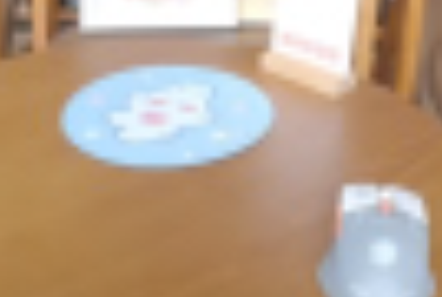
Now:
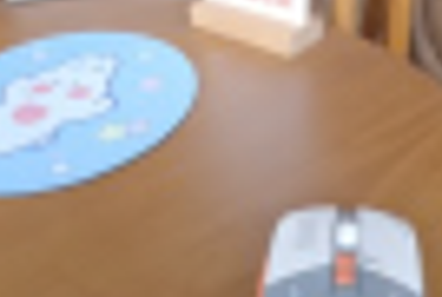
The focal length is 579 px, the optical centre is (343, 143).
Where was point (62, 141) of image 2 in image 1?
[185, 138]
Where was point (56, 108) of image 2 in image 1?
[172, 116]
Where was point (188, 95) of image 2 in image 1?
[267, 117]
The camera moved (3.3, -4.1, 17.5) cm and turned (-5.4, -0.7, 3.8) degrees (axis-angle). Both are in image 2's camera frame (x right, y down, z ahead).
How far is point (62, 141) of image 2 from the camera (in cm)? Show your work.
Match in image 1: (185, 138)
Lens distortion: too large to triangulate
Depth by eye ≈ 31.5 cm
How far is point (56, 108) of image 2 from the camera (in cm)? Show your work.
Match in image 1: (172, 116)
Lens distortion: too large to triangulate
Depth by eye ≈ 34.5 cm
